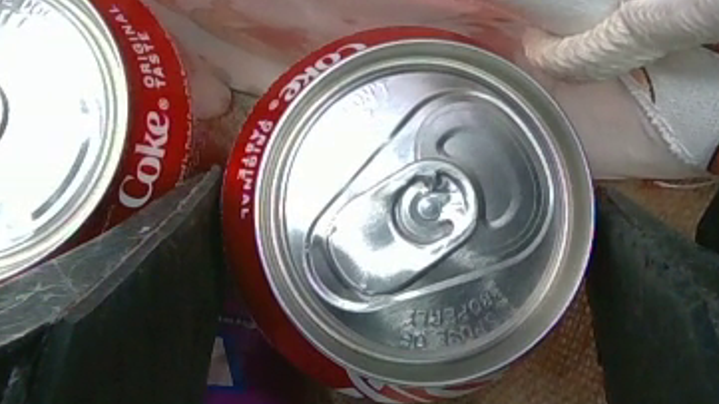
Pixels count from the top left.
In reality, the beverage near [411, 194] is 5.8 centimetres wide.
